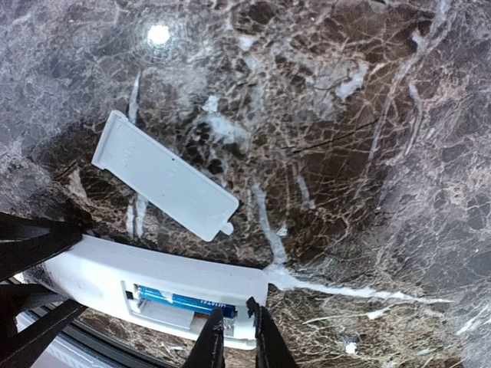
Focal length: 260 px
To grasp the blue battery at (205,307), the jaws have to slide left.
